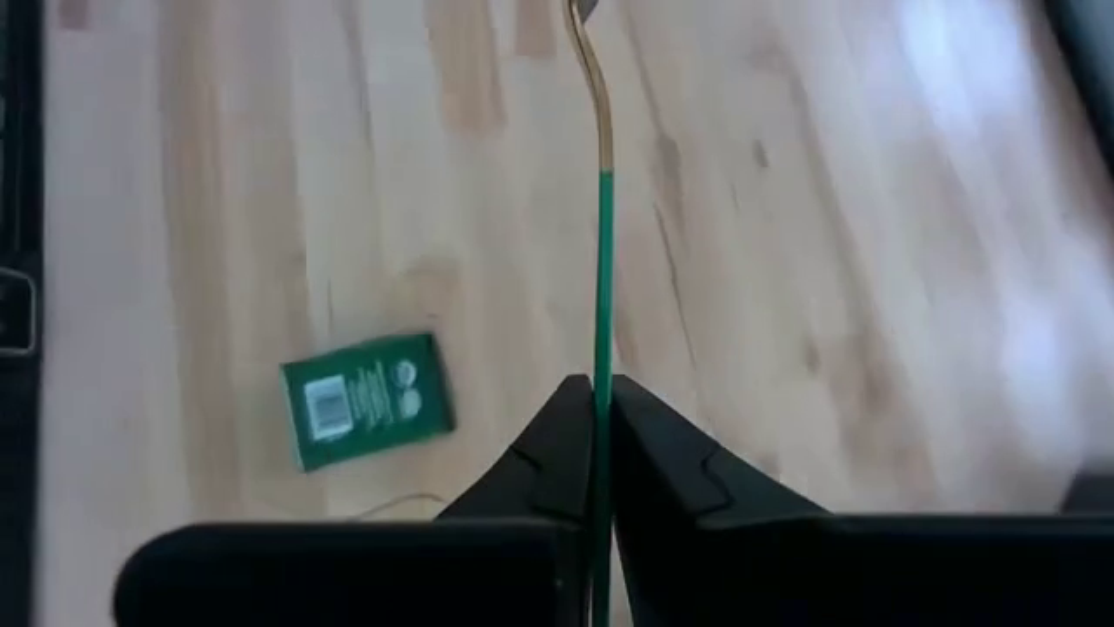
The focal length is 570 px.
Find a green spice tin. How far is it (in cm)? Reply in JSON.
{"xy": [368, 401], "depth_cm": 29.5}
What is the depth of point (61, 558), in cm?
28.8
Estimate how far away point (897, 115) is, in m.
0.41
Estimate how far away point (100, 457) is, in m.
0.30
